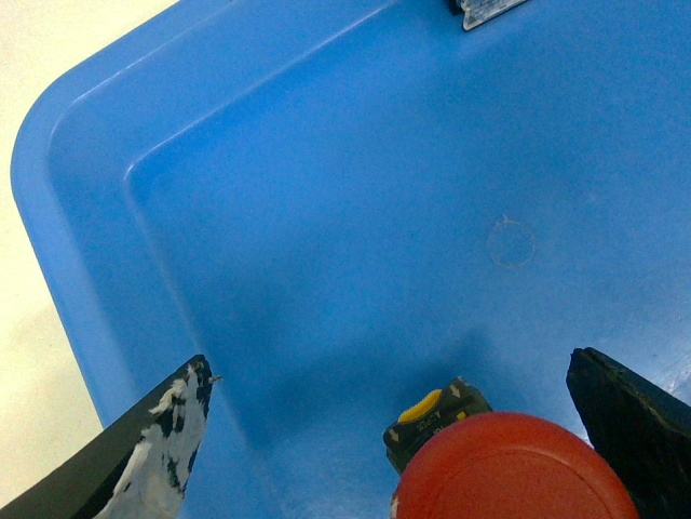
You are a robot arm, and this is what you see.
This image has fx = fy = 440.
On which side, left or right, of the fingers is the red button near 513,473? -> Right, as far as I can tell.
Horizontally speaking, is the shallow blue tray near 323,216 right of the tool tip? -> no
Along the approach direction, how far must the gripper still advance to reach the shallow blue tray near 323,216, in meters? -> About 0.068 m.
